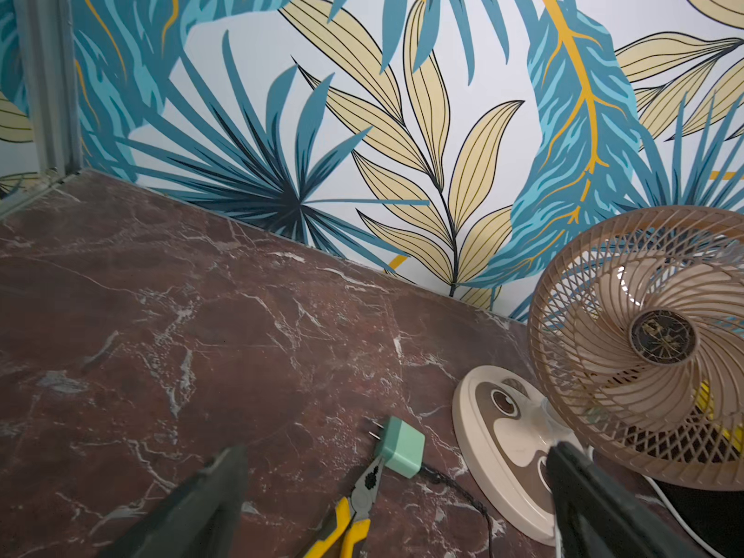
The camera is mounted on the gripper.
* **camera range to the pale-green plug adapter:** 0.326 metres
* **the pale-green plug adapter est. width:** 0.048 metres
* **distance camera to the beige desk fan:** 0.308 metres
